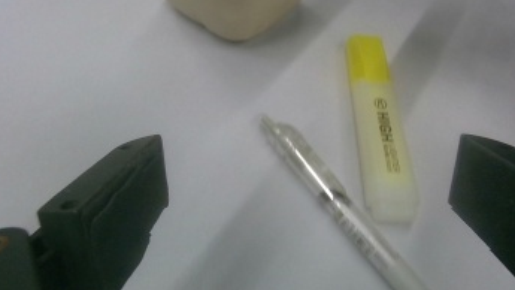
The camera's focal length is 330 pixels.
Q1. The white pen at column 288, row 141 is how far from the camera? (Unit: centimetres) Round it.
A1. About 17 cm

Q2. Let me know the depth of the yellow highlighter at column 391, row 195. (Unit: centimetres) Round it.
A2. About 15 cm

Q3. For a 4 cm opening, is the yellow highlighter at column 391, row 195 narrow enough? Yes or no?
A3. Yes

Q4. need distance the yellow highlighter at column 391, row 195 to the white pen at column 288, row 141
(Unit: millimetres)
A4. About 57 mm

